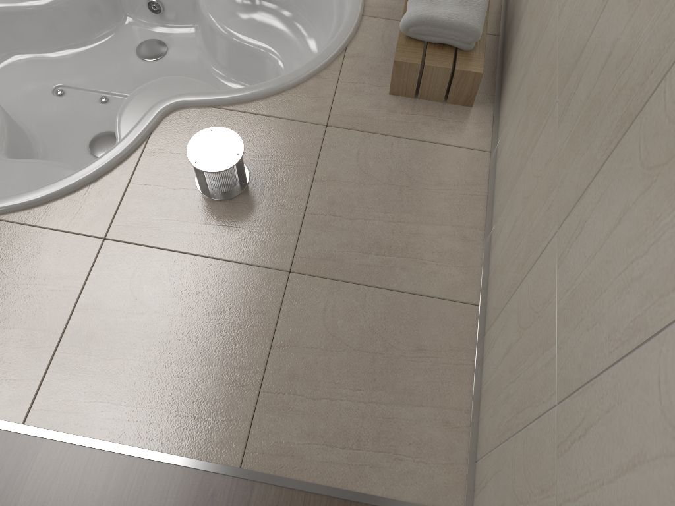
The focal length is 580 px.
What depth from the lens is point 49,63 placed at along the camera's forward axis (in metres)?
2.71

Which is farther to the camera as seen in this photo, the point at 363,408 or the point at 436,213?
the point at 436,213

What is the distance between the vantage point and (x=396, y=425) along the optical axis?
1329mm

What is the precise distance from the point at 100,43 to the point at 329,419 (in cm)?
228

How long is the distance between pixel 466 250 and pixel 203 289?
694 millimetres

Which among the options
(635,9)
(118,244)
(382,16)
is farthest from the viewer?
(382,16)

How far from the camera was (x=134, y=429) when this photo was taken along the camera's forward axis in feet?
4.29

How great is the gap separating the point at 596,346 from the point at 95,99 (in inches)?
98.2

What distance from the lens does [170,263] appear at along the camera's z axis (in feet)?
4.95

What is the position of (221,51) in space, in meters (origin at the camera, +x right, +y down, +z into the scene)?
(-0.52, -0.90, 2.61)

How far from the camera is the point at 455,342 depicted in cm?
143

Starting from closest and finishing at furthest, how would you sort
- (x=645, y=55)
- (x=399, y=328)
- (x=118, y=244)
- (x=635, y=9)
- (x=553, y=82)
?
(x=645, y=55) → (x=635, y=9) → (x=553, y=82) → (x=399, y=328) → (x=118, y=244)

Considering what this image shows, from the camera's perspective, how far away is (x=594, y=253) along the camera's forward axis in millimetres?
809

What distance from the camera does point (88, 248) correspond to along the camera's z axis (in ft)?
5.01

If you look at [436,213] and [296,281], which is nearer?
[296,281]

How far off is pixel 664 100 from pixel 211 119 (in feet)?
4.35

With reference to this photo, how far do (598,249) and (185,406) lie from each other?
95 centimetres

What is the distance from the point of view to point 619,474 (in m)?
0.63

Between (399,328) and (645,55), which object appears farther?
(399,328)

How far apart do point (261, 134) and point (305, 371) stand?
73 cm

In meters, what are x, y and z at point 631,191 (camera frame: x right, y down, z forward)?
(0.36, -0.08, 0.73)

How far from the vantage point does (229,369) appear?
1382 millimetres

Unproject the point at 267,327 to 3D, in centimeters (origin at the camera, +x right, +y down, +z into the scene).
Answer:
(-17, 18, 143)
